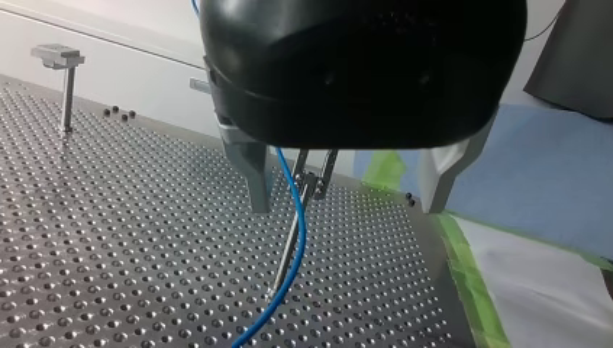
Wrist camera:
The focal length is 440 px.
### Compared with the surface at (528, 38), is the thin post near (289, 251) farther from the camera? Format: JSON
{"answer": false}

